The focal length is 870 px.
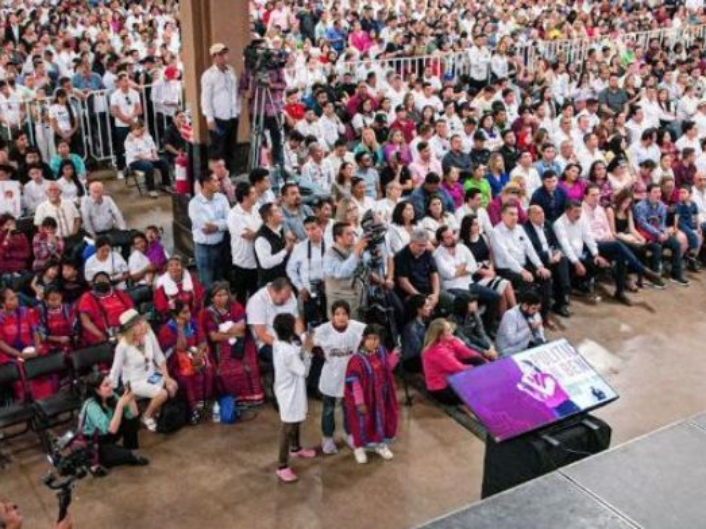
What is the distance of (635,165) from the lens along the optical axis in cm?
1122

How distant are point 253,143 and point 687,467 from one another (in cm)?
596

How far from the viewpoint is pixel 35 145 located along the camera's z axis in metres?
11.4

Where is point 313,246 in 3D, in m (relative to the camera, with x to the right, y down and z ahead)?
(-0.35, -0.16, 7.79)

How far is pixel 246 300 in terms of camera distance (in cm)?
846

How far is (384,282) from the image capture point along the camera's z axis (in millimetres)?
7730

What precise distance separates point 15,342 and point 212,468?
2044 mm

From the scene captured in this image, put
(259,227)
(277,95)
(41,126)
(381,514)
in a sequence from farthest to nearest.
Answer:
1. (41,126)
2. (277,95)
3. (259,227)
4. (381,514)

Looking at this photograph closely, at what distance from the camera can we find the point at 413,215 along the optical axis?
8.37 meters

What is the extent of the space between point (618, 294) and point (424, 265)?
8.72ft

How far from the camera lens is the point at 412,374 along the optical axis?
7970 millimetres

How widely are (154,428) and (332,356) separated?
1647mm

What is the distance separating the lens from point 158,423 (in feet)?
22.9

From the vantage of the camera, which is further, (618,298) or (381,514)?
(618,298)

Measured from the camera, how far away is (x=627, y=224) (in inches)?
388

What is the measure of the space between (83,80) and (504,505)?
965cm

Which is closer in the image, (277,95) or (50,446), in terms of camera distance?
(50,446)

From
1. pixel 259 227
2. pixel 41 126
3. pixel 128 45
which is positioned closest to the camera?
pixel 259 227

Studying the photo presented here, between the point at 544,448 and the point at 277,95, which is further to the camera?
the point at 277,95

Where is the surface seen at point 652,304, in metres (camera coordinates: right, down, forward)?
(3.25, 0.43, 9.38)

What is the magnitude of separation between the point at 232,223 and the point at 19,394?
7.82 feet

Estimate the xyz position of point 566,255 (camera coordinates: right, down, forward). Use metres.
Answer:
(2.24, -0.09, 9.10)

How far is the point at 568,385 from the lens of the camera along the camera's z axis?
5.66 metres
